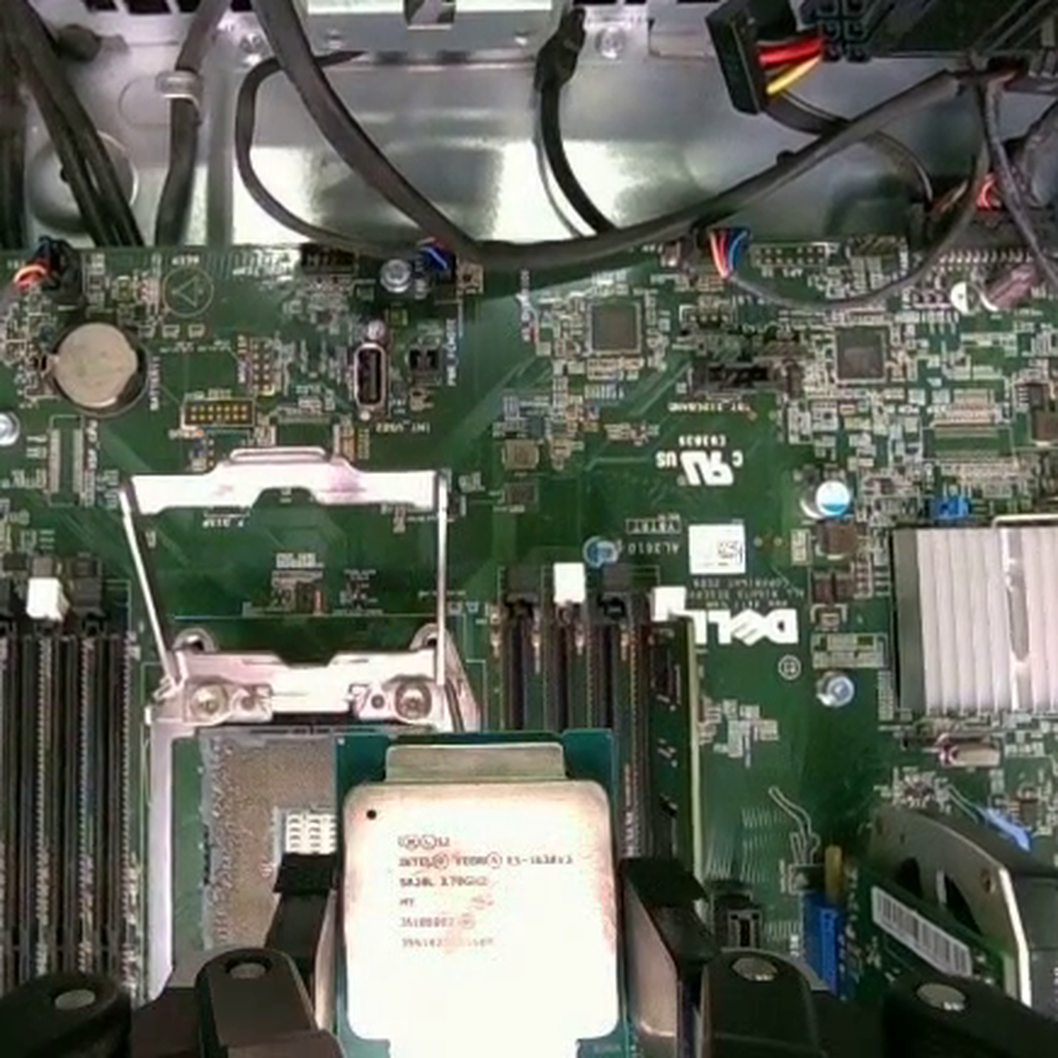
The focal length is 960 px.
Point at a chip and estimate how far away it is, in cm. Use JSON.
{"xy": [479, 908], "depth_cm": 14.5}
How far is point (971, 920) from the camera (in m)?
0.162
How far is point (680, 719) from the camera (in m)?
0.196
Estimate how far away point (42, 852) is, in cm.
22.0
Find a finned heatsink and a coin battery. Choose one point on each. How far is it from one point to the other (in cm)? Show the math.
Finned heatsink: pixel (1008, 617), depth ≈ 20.9 cm
Coin battery: pixel (95, 367), depth ≈ 22.5 cm
Gap in the image plane ≈ 21.3 cm
Depth gap = 22.5 - 20.9 = 1.6 cm
Total distance = √(gap in the image plane² + depth gap²) = √(21.3² + 1.6²) = 21.4 cm
